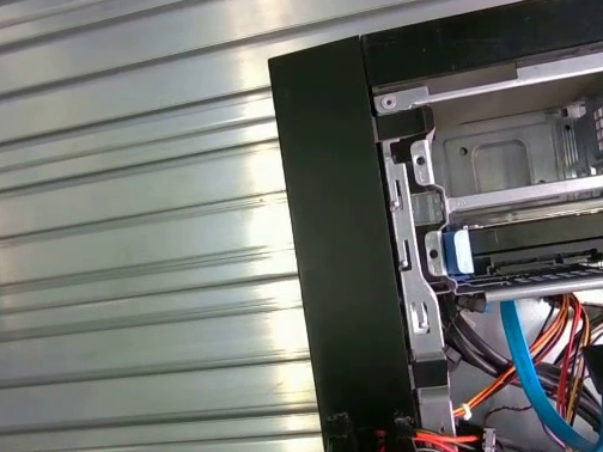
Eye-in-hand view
- the spot at (268, 419) vs the disk near (546, 250) closest: disk near (546, 250)
- distant one of the spot at (361, 197), the spot at (245, 344): spot at (245, 344)
- the spot at (43, 41) distance from viewpoint (centimetres): 41.2
- the spot at (109, 378) camera range (centimetres): 39.2
- farthest of the spot at (200, 447) and the spot at (495, 219): spot at (200, 447)
- dist the disk near (546, 250) to the spot at (200, 447) (centimetres): 31.2
